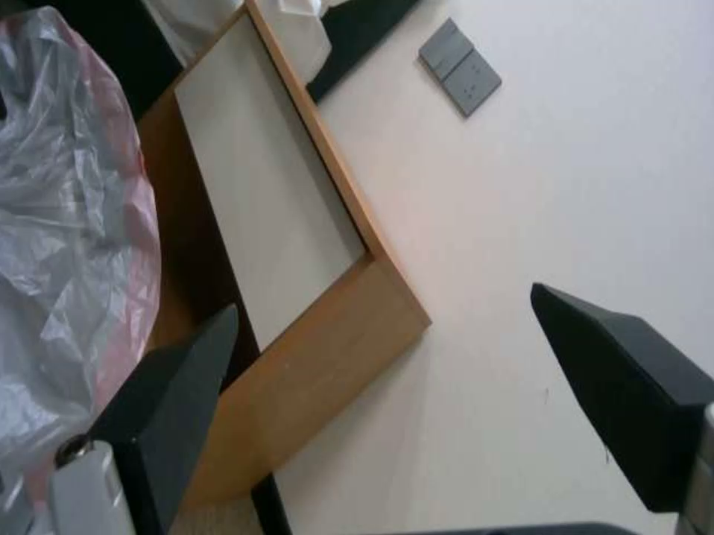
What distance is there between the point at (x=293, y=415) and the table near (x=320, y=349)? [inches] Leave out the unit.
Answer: 6.2
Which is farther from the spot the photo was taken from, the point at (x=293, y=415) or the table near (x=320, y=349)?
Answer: point at (x=293, y=415)
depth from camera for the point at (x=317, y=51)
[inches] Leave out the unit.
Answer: 30.3
